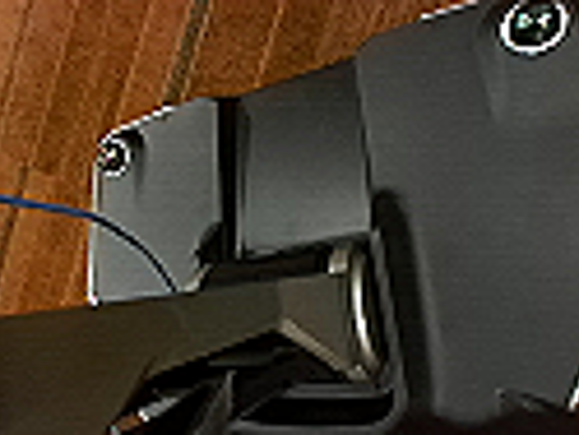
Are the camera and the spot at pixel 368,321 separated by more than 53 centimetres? No.
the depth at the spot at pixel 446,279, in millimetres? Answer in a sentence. Seen from the camera, the spot at pixel 446,279 lies at a depth of 382 millimetres.
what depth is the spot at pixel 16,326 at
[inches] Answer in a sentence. Seen from the camera, the spot at pixel 16,326 lies at a depth of 5.7 inches.
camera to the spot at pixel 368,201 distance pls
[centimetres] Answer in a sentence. Looking through the camera, the spot at pixel 368,201 is about 45.4 centimetres away.
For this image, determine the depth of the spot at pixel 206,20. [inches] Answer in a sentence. The spot at pixel 206,20 lies at roughly 35.6 inches from the camera.
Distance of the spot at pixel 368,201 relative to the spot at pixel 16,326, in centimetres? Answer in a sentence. In the real scene, the spot at pixel 16,326 and the spot at pixel 368,201 are separated by 36.1 centimetres, point to point.
